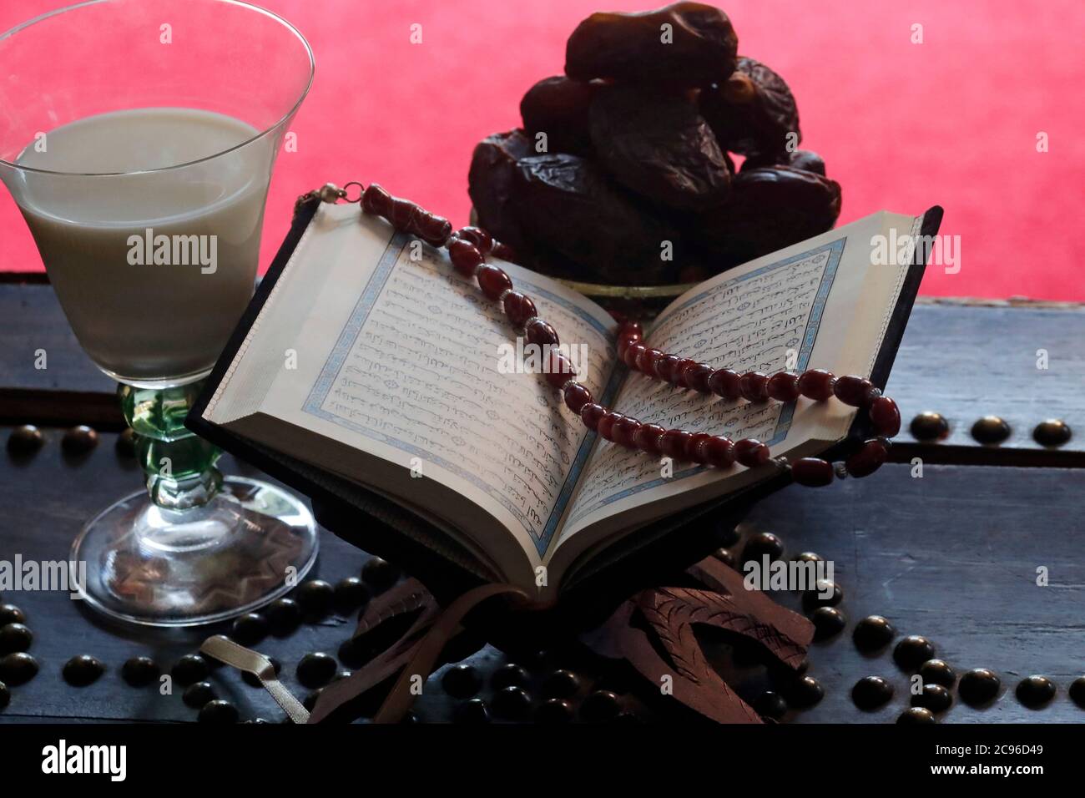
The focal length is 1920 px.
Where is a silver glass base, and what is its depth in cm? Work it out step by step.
Location: (195, 555)
Edges: (78, 585), (315, 535)
Apparent span = sqrt((315 - 78)^2 + (585 - 535)^2) = 242 px
Physical span ≈ 6.4 cm
Depth = focal length * physical span / apparent span = 1920 * 6.4 / 242 = 50.8 cm
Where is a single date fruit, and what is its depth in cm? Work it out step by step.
Location: (590, 219)
Edges: (517, 169), (668, 270)
Apparent span = sqrt((668 - 517)^2 + (270 - 169)^2) = 182 px
Physical span ≈ 4.8 cm
Depth = focal length * physical span / apparent span = 1920 * 4.8 / 182 = 50.6 cm
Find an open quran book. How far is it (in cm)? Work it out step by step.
Location: (509, 437)
Edges: (189, 421), (894, 351)
Apparent span = sqrt((894 - 189)^2 + (421 - 351)^2) = 708 px
Physical span ≈ 16.3 cm
Depth = focal length * physical span / apparent span = 1920 * 16.3 / 708 = 44.2 cm
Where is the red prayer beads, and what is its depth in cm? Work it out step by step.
Location: (655, 366)
Edges: (365, 209), (872, 470)
Apparent span = sqrt((872 - 365)^2 + (470 - 209)^2) = 570 px
Physical span ≈ 13.3 cm
Depth = focal length * physical span / apparent span = 1920 * 13.3 / 570 = 44.8 cm
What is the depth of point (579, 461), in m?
0.459
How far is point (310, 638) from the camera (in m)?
0.474
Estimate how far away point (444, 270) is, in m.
0.488
